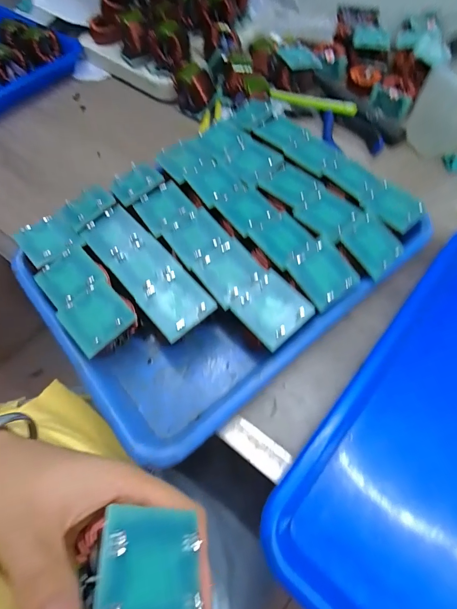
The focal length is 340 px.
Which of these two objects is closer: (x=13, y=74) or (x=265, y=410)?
(x=265, y=410)

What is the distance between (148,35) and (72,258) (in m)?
0.314

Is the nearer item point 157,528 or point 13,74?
point 157,528

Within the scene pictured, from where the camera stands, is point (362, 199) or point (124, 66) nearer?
point (362, 199)

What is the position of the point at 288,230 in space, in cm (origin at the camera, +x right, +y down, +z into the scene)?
(5.2, -6.4, 29.0)

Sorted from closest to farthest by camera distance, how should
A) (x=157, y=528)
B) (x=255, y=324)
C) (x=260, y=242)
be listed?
(x=157, y=528)
(x=255, y=324)
(x=260, y=242)

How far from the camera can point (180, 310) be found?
0.831 feet

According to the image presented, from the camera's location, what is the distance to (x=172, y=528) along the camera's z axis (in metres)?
0.145

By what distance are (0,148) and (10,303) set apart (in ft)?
3.526

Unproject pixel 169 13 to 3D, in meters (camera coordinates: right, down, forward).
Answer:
(-0.083, -0.407, 0.468)

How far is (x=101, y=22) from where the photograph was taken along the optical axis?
18.76 inches

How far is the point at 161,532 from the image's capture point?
0.140 m

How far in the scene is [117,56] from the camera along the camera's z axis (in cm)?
47.5

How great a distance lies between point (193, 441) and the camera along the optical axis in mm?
231

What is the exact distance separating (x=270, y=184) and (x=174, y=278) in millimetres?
134

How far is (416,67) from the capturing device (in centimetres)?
43.3

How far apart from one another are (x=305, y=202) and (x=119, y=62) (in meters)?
0.375

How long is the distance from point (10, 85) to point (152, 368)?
451 mm

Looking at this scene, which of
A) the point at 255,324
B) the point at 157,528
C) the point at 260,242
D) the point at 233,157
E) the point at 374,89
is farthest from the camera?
the point at 374,89

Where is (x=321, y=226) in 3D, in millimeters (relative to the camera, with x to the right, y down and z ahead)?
(81, -68, 291)

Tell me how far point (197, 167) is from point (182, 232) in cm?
7.9

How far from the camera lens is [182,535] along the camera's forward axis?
5.72 inches

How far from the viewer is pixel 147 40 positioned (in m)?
0.413
